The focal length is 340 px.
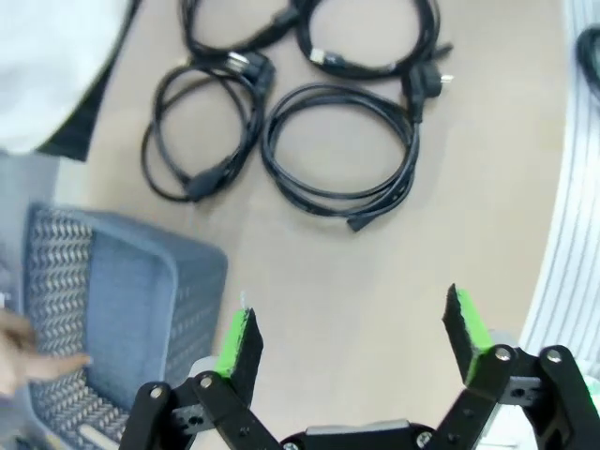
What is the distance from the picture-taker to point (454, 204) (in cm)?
32.9

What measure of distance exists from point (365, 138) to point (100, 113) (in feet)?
1.204

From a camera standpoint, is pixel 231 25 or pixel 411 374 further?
pixel 231 25

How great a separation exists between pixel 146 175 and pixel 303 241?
0.210 m

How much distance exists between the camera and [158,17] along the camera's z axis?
38.9cm

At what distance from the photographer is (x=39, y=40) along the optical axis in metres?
0.299

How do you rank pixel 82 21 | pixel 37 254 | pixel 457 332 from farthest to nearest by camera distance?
1. pixel 82 21
2. pixel 37 254
3. pixel 457 332

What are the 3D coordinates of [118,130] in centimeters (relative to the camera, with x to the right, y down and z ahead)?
(-24.7, -13.5, 40.2)

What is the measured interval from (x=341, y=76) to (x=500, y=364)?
0.326 metres

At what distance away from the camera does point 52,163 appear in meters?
1.560

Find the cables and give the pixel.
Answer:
[266,141]

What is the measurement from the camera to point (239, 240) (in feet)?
1.220

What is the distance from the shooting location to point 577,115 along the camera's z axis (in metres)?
0.409

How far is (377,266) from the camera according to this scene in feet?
1.133

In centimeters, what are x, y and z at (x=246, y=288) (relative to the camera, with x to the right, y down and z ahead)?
(-6.1, 6.4, 37.2)

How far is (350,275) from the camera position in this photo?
35.0 cm

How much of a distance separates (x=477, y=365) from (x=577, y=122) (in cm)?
55.8

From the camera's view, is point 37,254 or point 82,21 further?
point 82,21
